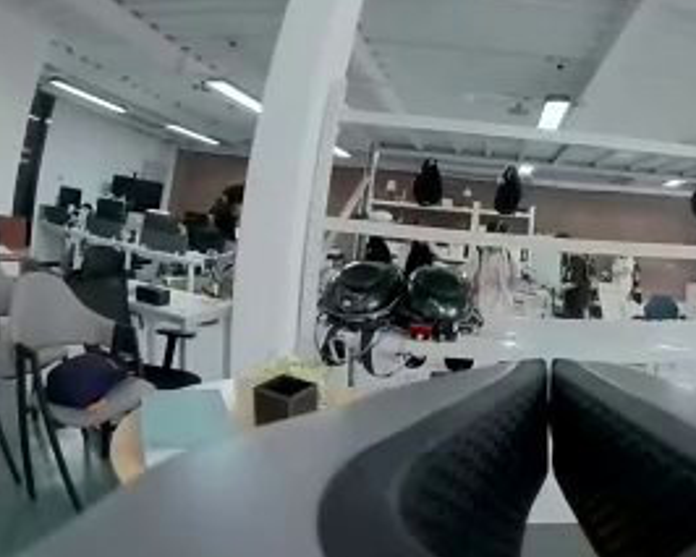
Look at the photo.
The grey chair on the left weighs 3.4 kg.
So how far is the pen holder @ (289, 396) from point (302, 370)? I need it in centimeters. The distance is about 13cm.
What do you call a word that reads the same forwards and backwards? A palindrome
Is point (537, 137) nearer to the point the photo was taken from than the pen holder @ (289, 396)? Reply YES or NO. NO
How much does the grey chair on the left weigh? The grey chair weighs 3.4 kg.
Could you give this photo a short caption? Robot gripper in a bright office workspace
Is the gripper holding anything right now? No, its dark fingers are closed together with nothing visible between them.
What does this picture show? A closed gripper with dark fingers is in the foreground of a bright office, with a white pillar, metal shelving, a grey chair and desks with monitors behind it.
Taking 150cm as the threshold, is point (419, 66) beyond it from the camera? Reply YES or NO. YES
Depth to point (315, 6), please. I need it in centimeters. It's 144cm away.
